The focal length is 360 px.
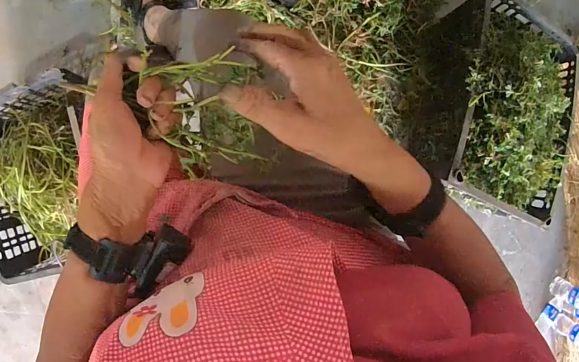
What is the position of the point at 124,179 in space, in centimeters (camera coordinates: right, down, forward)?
(-12.3, -0.1, 24.9)

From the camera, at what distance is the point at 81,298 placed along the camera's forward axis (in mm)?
237

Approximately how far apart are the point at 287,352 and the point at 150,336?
8.5 cm

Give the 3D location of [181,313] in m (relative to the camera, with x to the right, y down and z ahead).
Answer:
(-0.065, 0.086, 0.209)

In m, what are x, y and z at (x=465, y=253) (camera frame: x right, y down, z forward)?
(0.154, 0.062, 0.278)

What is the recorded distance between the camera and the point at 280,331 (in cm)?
19.9

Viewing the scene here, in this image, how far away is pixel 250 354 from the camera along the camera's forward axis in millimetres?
185

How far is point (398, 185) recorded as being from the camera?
0.265 m

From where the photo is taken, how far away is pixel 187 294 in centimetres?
23.0

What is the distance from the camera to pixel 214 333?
0.194 meters

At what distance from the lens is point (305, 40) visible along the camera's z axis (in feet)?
0.903

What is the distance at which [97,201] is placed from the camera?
243mm

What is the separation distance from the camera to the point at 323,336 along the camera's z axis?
0.194 meters
